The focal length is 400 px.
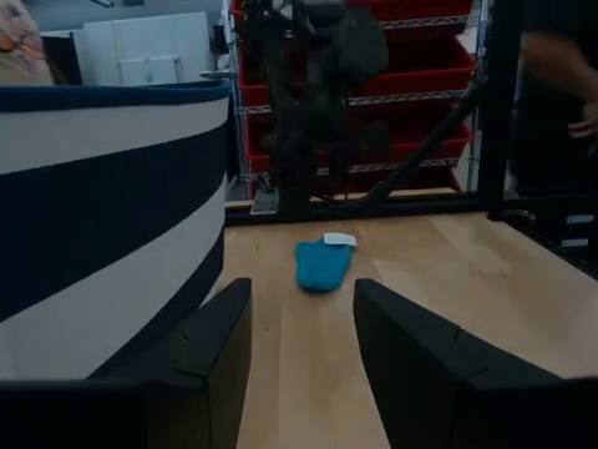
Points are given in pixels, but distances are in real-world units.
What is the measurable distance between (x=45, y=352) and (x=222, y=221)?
0.957 ft

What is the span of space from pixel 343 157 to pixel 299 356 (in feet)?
0.859

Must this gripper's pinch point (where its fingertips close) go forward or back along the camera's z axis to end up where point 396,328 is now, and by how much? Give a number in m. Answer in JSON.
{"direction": "back", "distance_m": 0.029}

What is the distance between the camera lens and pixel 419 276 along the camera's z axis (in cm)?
53.7

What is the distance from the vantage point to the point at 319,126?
0.535 m

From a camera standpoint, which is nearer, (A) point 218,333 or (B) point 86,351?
(A) point 218,333

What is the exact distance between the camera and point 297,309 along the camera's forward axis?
470mm

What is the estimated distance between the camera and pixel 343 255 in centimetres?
55.6

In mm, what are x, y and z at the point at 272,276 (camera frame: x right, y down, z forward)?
(-38, 72, 558)

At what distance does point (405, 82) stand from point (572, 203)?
4.487 ft

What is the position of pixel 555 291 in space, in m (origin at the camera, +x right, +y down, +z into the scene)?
(0.295, 0.077, 0.483)

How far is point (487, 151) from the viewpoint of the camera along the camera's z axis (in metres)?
0.737

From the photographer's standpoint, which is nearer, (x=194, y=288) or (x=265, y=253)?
(x=194, y=288)

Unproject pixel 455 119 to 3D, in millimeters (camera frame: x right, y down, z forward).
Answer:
(274, -186, 732)

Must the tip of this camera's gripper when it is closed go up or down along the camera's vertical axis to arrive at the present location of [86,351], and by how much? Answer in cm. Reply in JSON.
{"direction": "down", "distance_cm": 5.7}

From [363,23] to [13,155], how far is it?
1.374 ft

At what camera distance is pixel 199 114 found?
321 mm

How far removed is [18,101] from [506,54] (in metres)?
0.719

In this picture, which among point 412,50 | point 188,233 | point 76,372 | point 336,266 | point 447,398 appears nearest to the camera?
point 447,398

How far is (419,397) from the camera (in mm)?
73

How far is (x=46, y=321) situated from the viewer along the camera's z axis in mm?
201

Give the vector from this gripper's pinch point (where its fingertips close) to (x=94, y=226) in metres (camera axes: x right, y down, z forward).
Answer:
(-0.120, -0.019, 0.112)

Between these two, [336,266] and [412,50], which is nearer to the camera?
[336,266]

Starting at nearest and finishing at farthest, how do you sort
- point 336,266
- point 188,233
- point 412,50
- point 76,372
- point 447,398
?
point 447,398
point 76,372
point 188,233
point 336,266
point 412,50

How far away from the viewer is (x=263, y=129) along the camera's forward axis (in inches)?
82.26

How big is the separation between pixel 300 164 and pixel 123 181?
0.349 metres

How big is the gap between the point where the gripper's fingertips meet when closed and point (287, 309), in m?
0.371
